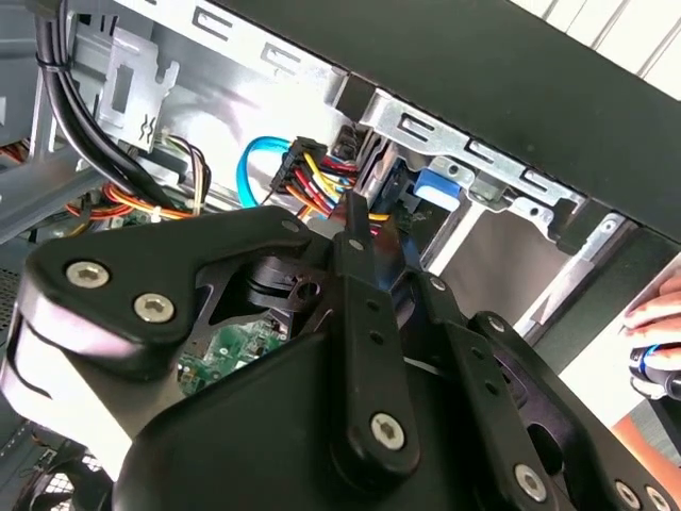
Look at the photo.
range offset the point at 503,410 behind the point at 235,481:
2.5 cm
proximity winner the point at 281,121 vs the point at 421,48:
the point at 421,48
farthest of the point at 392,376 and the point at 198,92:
the point at 198,92
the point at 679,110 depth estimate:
12.5 cm
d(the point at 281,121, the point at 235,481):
27.7 cm
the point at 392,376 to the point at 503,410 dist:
2.4 cm
